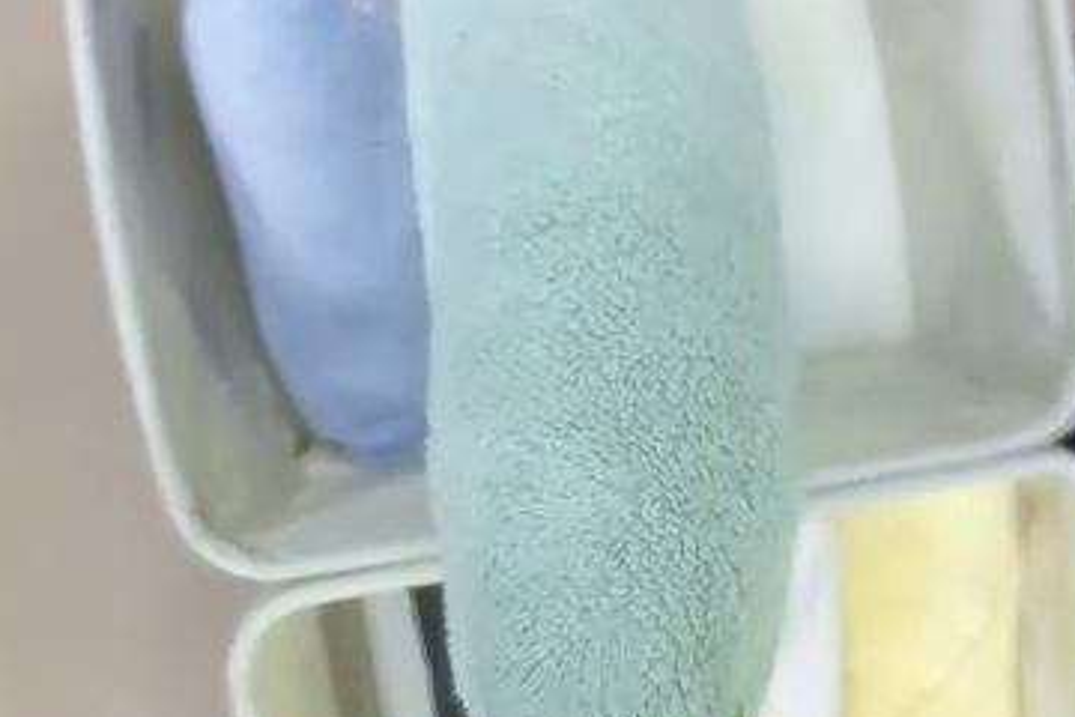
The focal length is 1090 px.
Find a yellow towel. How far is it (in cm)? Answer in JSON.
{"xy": [936, 607], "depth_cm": 38.3}
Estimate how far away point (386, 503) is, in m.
0.335
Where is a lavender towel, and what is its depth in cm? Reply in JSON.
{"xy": [309, 216], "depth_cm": 30.9}
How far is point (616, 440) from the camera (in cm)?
12.8
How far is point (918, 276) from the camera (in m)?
0.419
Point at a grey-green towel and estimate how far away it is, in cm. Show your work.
Position in the image: (607, 395)
Opposite edges: (428, 469), (791, 448)
Span in the image = √((791 − 428)² + (469 − 448)²) = 364 px
True span ≈ 4.7 cm
Depth = focal length × true span ÷ span in the image = 1090 × 4.7 ÷ 364 = 14.1 cm
